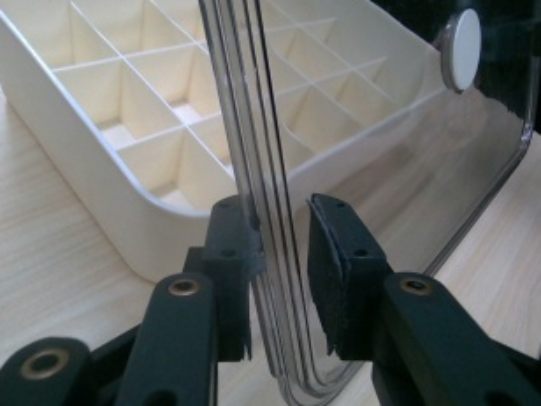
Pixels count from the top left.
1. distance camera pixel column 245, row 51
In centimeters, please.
Roughly 7.7 centimeters
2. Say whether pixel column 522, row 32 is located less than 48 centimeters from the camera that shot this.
Yep
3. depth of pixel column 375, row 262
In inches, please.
Roughly 3.0 inches
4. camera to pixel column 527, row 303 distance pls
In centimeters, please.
Roughly 29.6 centimeters
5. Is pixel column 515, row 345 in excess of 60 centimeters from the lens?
Nope
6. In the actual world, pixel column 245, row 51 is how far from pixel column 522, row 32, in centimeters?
Roughly 28.8 centimeters
